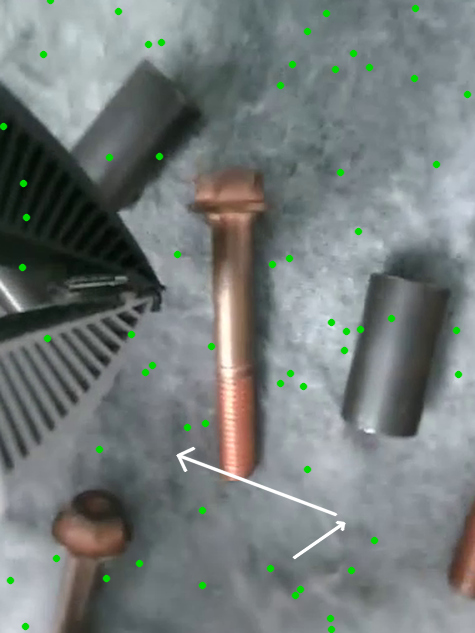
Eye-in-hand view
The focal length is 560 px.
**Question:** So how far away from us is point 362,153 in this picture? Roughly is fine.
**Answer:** 5 inches

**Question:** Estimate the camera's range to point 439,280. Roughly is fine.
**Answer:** 5 inches

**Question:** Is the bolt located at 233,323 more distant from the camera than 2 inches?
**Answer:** Yes

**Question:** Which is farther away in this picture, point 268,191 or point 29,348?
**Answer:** Point 268,191

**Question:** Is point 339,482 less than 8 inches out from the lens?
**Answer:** Yes

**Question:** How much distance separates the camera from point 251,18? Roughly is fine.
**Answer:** 5 inches

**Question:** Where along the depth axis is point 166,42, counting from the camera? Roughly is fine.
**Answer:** 5 inches

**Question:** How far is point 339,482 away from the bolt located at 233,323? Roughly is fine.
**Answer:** 2 inches

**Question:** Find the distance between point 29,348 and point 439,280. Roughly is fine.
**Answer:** 3 inches

